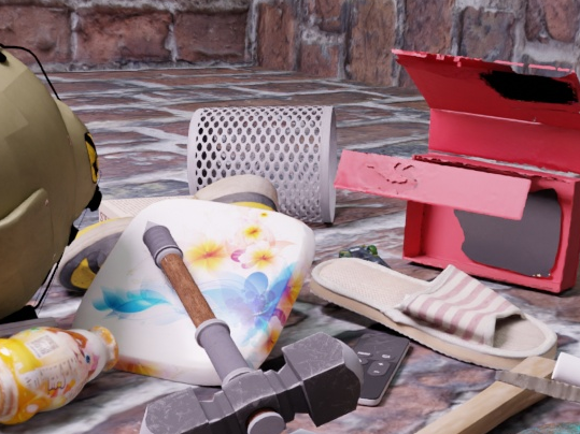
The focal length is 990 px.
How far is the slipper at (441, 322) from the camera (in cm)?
94.1
